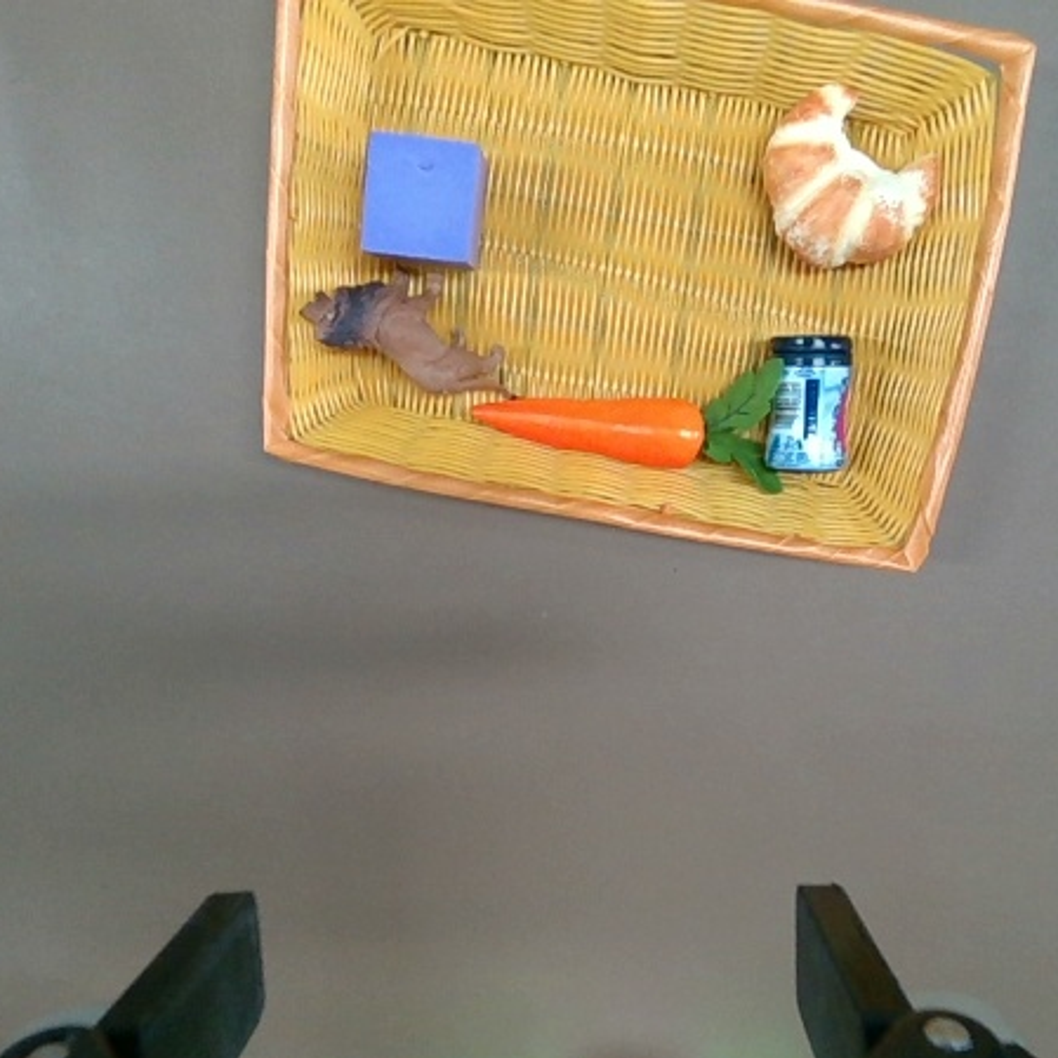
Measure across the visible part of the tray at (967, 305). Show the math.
Actual size ~ 38.9 cm
Opposite edges: (270, 194), (988, 305)
Size in pixels = sqrt((988 - 270)**2 + (305 - 194)**2) = 727 px
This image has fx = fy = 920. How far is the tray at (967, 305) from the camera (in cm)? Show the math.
Depth = focal length * actual size / size in pixels = 920 * 38.9 / 727 = 49.2 cm
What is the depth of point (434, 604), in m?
0.608
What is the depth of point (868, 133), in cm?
52.8
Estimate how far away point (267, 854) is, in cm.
65.8
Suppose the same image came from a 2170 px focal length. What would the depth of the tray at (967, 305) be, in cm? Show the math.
Depth = focal length * actual size / size in pixels = 2170 * 38.9 / 727 = 116.1 cm
